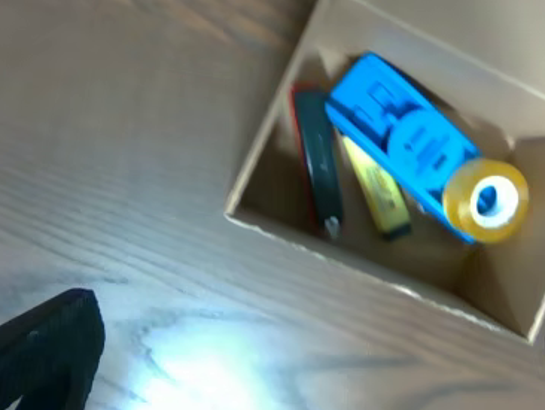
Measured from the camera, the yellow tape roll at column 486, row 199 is 317 millimetres away.
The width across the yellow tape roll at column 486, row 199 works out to 56 millimetres.
